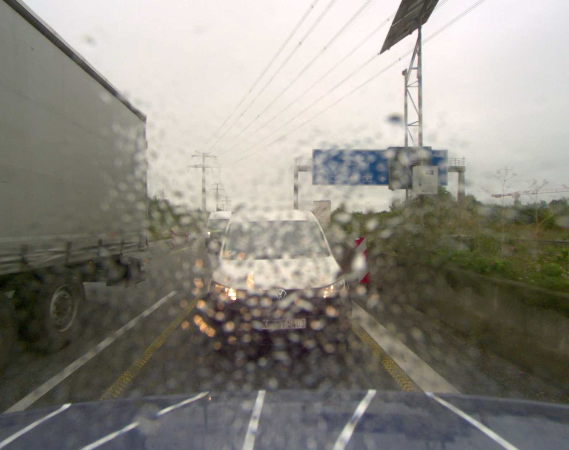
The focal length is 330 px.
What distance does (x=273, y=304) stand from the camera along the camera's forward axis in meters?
3.48

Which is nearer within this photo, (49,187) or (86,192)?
(49,187)

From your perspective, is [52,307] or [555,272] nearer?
[52,307]

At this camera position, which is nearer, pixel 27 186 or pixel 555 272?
pixel 27 186

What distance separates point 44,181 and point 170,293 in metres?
4.88

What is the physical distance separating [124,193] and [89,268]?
172cm

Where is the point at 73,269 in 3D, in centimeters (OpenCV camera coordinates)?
(-283, 59, 418)

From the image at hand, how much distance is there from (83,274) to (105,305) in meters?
2.66

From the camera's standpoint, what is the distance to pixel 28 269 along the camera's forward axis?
3.29m

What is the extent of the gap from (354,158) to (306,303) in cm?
3764

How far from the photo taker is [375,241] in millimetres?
10245

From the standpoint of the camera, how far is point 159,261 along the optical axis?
1512 centimetres

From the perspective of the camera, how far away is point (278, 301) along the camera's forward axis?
11.5 ft

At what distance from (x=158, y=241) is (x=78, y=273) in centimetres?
3351

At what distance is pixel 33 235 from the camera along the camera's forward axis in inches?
135

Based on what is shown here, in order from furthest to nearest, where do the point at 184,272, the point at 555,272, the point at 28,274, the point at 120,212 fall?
the point at 184,272 → the point at 120,212 → the point at 555,272 → the point at 28,274

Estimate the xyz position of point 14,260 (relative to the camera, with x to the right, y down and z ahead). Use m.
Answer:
(-2.73, 0.35, 3.12)

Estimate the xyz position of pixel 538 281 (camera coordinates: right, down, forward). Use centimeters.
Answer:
(311, 70, 421)

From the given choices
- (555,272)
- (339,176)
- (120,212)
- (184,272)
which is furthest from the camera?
(339,176)

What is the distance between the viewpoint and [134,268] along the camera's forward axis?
250 inches

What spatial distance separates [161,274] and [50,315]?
740cm

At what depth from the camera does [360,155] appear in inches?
1548

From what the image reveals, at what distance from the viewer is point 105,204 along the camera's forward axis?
5.04 metres
